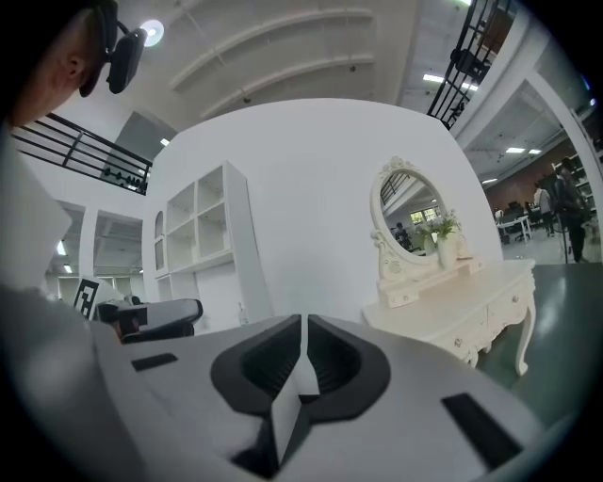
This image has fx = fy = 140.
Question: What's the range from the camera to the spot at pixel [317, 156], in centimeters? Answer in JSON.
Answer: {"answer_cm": 95.2}

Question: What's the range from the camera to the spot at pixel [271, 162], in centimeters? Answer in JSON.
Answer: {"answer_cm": 102.9}

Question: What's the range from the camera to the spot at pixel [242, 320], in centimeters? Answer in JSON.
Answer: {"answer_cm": 77.5}

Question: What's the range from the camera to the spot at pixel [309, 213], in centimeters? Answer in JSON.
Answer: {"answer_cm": 91.5}

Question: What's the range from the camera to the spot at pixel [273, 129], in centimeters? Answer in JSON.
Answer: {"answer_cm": 108.0}

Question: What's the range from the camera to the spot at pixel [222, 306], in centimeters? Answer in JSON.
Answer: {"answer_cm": 97.9}

